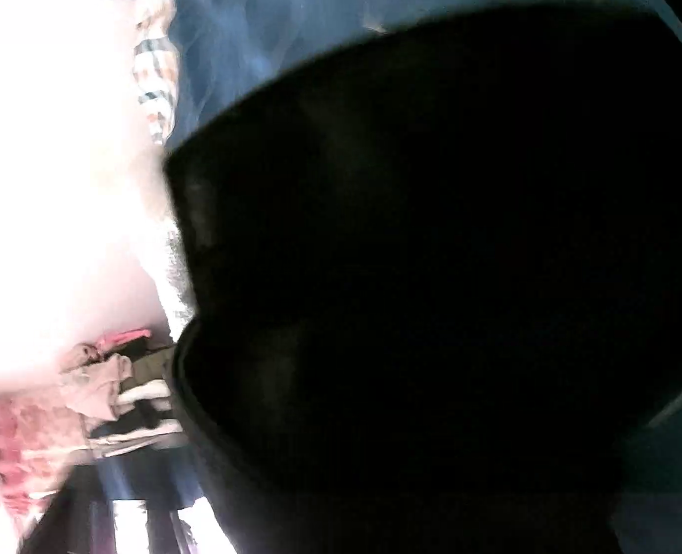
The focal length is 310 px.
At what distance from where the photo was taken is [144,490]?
1.272 m

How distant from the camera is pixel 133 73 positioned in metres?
0.647

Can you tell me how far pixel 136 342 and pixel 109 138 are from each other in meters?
1.426

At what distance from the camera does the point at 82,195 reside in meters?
0.881

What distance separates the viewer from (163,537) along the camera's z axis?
1143 millimetres

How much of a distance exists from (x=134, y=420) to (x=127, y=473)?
39.6 cm

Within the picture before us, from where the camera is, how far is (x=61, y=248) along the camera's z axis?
3.205 feet

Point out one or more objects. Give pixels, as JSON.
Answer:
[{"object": "black jacket", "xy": [444, 288]}]

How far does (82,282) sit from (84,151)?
2.586ft

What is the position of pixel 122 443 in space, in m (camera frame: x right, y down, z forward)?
(-1.313, 0.994, 1.308)

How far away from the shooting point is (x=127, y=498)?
121.3 cm

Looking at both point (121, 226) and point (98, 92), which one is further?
point (121, 226)

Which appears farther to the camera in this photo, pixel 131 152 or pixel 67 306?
pixel 67 306

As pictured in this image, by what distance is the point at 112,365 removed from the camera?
1.462 metres

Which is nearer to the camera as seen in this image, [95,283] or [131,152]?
[131,152]

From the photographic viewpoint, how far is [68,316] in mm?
1283

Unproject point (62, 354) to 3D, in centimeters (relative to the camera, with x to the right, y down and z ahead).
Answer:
(-194.8, 50.6, 144.0)

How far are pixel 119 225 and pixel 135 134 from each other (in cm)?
46.7
